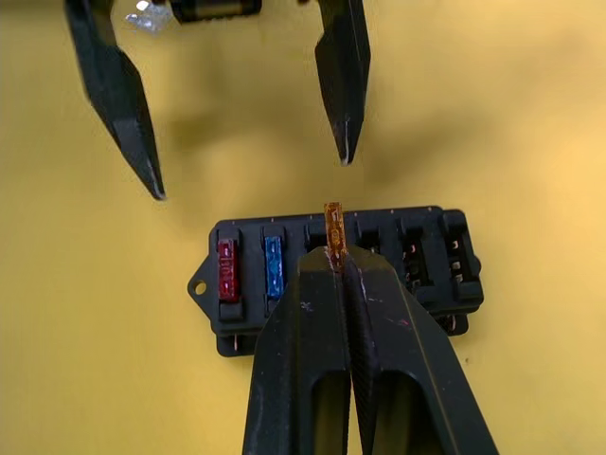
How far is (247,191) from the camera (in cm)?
16.1

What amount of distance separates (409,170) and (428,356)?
121 mm

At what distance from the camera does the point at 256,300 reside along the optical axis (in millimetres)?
127

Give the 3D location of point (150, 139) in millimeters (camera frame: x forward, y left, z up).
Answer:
(129, 55, 31)

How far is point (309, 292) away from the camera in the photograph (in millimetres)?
71

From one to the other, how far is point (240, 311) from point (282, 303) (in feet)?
0.181

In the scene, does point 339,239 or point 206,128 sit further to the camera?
point 206,128

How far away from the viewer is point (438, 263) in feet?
0.437

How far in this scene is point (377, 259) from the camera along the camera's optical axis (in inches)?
3.27

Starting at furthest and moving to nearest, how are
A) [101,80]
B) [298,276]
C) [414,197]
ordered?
[414,197], [101,80], [298,276]

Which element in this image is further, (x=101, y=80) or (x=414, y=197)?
(x=414, y=197)

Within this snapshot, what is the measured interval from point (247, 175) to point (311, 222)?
0.044 metres

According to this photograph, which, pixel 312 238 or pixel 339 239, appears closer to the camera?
pixel 339 239

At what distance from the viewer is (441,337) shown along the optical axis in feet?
0.213

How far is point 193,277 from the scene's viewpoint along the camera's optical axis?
135mm

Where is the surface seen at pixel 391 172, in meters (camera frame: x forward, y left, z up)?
(0.168, -0.039, 0.025)

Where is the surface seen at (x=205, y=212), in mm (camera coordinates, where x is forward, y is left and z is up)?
(156, 42, 6)

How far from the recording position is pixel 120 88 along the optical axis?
0.406 feet

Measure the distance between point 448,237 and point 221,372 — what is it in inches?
3.86

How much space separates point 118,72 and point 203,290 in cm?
8.1

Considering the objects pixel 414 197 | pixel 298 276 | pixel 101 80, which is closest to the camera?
pixel 298 276

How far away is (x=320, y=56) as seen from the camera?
0.469 feet
